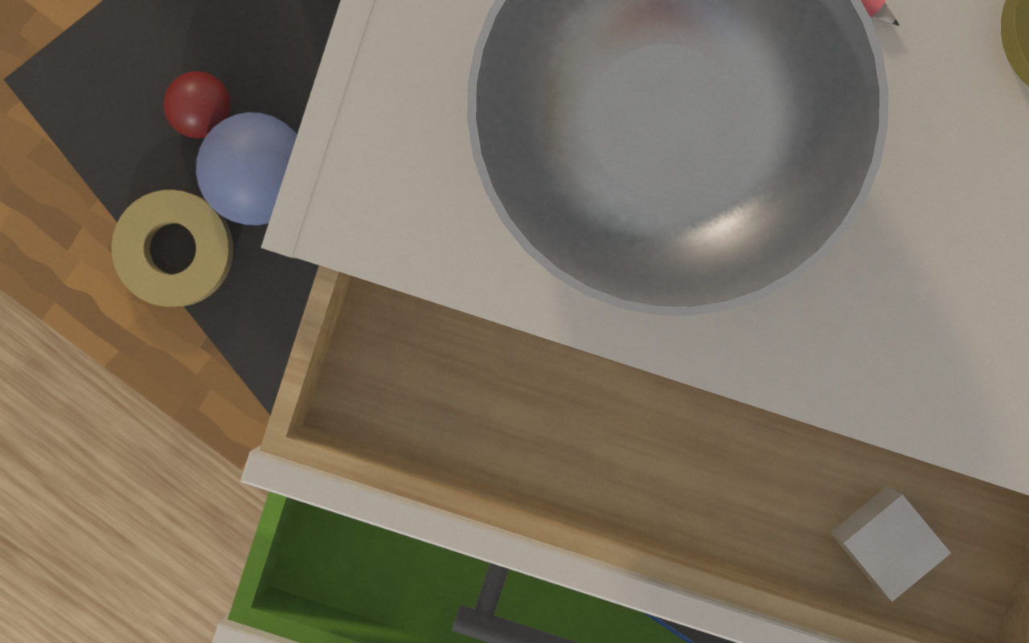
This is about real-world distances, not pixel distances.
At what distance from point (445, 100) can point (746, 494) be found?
0.21 meters

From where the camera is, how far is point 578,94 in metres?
0.65

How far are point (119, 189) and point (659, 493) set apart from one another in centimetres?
49.0

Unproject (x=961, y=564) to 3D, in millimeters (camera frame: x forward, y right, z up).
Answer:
(742, 186, -101)

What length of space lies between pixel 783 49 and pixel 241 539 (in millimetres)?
1222

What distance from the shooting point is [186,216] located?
42.41 inches

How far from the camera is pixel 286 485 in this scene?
673mm

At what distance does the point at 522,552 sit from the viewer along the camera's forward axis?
67.3 cm

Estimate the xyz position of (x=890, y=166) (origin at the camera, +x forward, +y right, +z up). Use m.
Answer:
(0.657, 0.138, 0.057)

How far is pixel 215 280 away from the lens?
1.08 meters

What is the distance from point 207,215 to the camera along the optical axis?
3.534ft

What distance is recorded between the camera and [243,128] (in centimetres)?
103.7

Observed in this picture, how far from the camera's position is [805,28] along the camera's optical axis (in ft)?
2.07

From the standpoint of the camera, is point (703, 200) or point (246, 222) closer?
point (703, 200)

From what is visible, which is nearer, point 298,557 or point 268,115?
point 298,557

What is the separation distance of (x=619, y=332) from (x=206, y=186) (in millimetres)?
450

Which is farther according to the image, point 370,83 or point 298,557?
point 298,557
